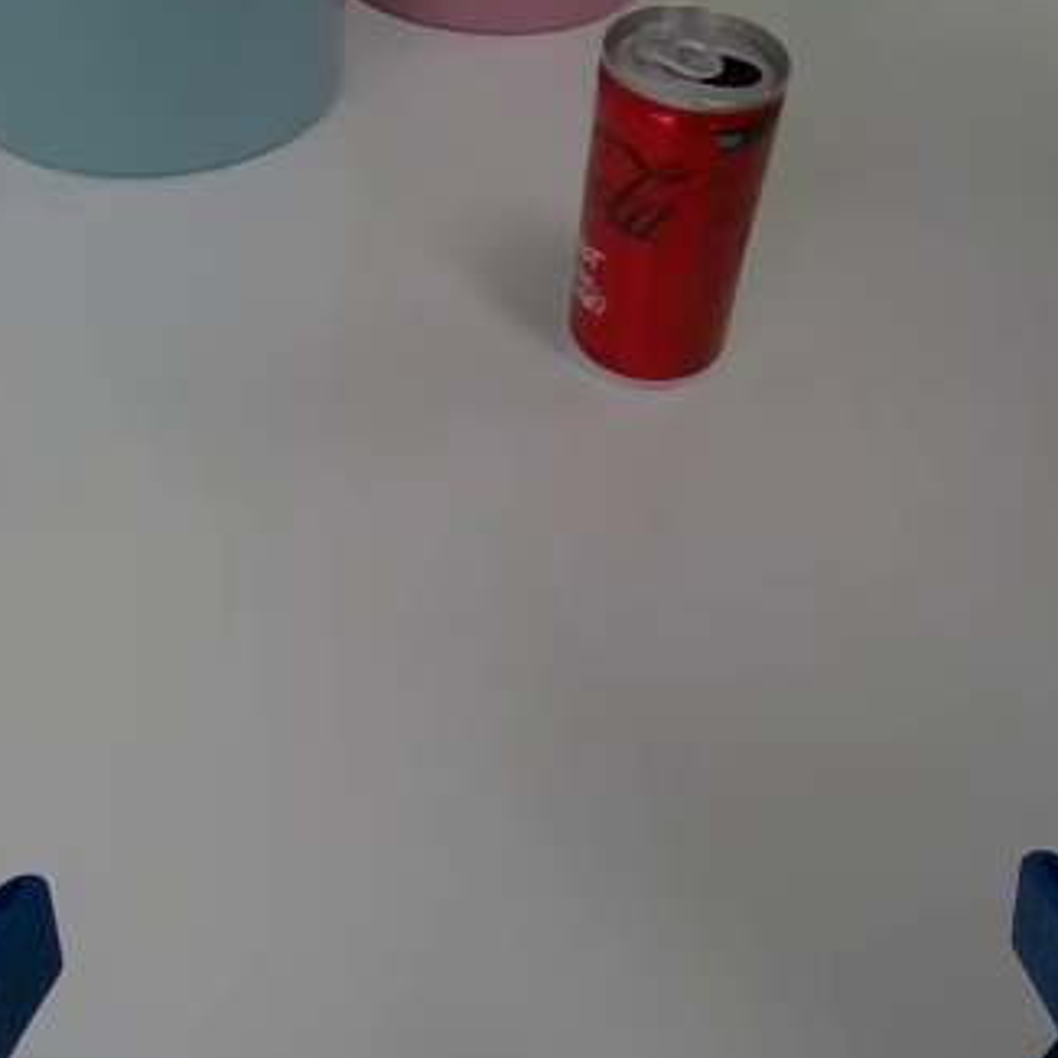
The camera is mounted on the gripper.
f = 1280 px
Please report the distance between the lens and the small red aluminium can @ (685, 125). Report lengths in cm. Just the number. 33.8
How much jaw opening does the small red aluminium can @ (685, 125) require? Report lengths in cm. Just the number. 4.9
